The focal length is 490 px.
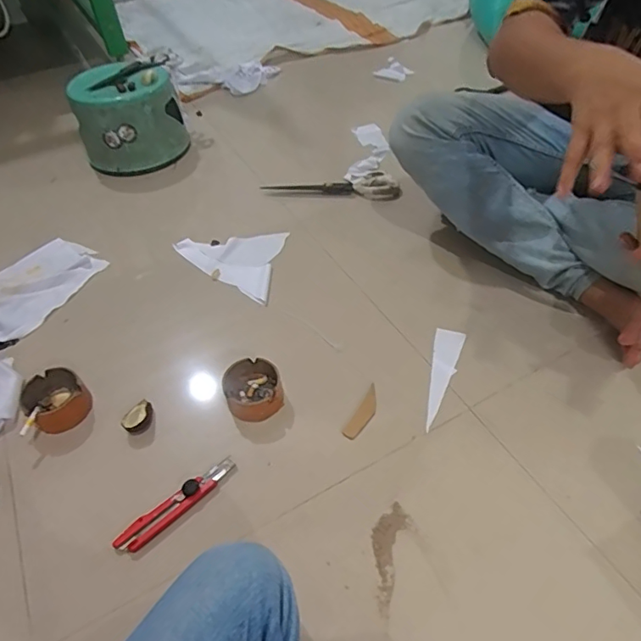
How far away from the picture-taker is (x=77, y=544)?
2.028 ft

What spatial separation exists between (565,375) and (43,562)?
0.751 metres

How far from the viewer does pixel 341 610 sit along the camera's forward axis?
54.5 cm

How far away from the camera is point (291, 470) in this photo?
0.662 meters

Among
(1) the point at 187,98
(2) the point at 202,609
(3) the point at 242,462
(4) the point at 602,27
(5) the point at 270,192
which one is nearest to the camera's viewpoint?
(2) the point at 202,609

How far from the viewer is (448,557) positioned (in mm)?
581

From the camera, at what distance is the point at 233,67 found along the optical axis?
63.81 inches

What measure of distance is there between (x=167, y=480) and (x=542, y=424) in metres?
0.520

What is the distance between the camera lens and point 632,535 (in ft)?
1.880

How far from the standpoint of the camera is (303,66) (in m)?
1.614

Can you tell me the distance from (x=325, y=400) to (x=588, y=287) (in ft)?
1.531

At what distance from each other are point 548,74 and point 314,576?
2.118 ft

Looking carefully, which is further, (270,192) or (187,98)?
(187,98)

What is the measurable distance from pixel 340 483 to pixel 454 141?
22.65 inches

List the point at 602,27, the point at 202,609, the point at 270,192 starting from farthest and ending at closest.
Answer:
1. the point at 270,192
2. the point at 602,27
3. the point at 202,609

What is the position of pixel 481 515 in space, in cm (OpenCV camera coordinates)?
(19.9, 24.2, 60.8)

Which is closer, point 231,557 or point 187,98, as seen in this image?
point 231,557

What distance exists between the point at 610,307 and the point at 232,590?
69.1 centimetres

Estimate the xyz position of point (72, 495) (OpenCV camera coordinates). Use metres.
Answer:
(-0.336, 0.237, 0.665)

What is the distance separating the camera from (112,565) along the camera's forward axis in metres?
0.593

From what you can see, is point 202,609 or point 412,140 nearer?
point 202,609

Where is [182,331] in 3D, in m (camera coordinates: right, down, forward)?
(-0.220, 0.018, 0.783)

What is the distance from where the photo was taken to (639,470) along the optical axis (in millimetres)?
626
